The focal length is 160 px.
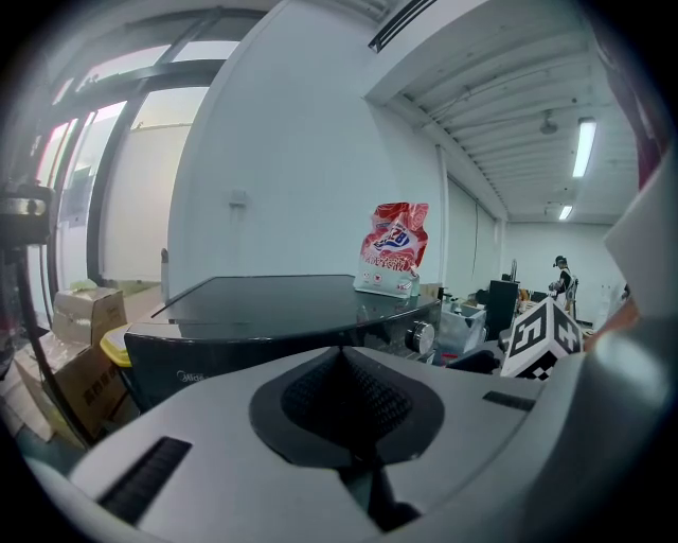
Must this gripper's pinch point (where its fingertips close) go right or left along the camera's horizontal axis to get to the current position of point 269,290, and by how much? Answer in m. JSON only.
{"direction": "left", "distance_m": 0.197}

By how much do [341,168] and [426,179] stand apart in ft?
3.720

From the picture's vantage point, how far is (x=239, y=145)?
0.724 meters

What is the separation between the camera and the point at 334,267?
3.615ft

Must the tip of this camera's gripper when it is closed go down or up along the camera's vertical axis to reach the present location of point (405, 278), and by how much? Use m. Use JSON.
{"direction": "up", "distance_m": 0.032}

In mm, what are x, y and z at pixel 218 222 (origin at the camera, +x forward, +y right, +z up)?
(741, -659, 260)

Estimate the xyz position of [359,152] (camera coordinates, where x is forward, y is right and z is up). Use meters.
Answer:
(1.105, 0.162, 0.934)

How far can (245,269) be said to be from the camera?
0.837 m

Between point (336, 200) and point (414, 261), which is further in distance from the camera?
point (336, 200)

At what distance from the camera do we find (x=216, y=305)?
25.6 cm

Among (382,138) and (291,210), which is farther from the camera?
(382,138)

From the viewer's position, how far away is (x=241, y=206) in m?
0.787

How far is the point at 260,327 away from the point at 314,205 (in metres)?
0.933

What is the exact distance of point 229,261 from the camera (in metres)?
0.790

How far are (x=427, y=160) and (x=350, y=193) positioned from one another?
1309 mm

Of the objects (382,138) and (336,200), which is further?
(382,138)

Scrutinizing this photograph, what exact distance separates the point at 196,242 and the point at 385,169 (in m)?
1.485

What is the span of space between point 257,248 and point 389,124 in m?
1.675

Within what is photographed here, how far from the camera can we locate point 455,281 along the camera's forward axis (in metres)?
2.440

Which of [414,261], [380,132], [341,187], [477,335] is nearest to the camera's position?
[414,261]

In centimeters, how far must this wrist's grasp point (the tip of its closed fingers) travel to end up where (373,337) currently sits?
14.5

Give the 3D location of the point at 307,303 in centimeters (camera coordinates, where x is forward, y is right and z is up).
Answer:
(31.5, -6.3, -6.9)

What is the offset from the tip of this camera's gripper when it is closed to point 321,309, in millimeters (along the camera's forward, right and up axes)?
(178, -40, -19)

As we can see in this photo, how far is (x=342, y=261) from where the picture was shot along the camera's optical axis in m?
1.129

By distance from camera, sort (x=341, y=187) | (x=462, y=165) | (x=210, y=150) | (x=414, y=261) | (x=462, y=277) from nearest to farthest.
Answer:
1. (x=414, y=261)
2. (x=210, y=150)
3. (x=341, y=187)
4. (x=462, y=165)
5. (x=462, y=277)

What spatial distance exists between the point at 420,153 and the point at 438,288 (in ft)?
5.188

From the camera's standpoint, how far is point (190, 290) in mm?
332
